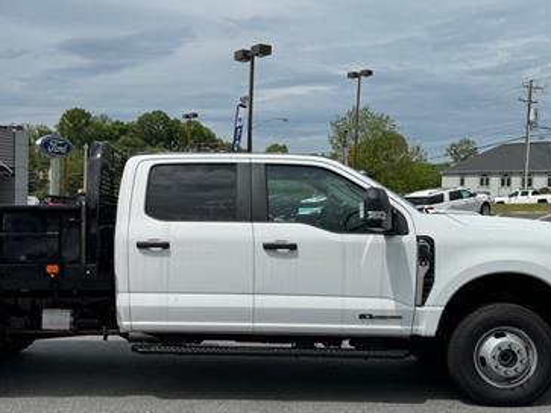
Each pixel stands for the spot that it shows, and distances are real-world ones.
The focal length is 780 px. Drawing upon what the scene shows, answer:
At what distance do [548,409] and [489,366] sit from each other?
59 cm

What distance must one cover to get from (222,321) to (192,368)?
1.67 meters

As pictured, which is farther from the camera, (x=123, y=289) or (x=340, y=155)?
(x=340, y=155)

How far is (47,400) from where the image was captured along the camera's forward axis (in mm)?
6359

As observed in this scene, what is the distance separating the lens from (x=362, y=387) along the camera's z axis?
274 inches

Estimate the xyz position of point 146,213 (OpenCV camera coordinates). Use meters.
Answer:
(-1.05, 0.06, 6.26)

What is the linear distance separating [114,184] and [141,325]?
1387mm

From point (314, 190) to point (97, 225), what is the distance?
1778mm

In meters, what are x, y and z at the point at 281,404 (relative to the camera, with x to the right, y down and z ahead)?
(0.05, 1.61, 6.30)

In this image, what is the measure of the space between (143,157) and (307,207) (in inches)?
56.2

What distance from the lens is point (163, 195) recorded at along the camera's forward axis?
20.7 ft

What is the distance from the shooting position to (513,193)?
3211 inches

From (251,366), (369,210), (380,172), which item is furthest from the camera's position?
(380,172)

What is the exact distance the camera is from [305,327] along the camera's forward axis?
6221mm

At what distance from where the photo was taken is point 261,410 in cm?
610

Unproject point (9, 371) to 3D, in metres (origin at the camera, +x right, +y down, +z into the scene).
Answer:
(-2.63, 1.64, 7.46)

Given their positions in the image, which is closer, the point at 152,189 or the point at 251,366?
the point at 152,189

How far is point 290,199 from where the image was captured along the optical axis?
6311mm

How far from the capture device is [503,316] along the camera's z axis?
6253 millimetres

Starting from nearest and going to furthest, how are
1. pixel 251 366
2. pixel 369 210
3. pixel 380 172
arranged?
pixel 369 210 → pixel 251 366 → pixel 380 172

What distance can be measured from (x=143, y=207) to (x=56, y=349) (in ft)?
10.3

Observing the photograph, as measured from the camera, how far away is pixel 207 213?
6.27 m

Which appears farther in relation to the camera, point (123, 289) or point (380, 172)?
point (380, 172)
